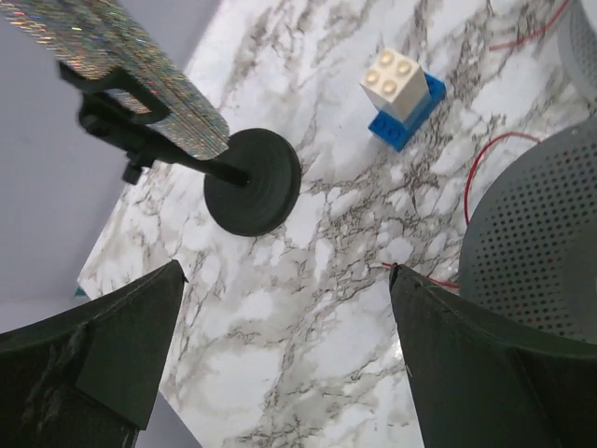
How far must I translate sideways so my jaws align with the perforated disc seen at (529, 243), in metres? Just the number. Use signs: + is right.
0.144
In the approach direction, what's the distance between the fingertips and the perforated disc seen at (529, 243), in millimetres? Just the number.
51
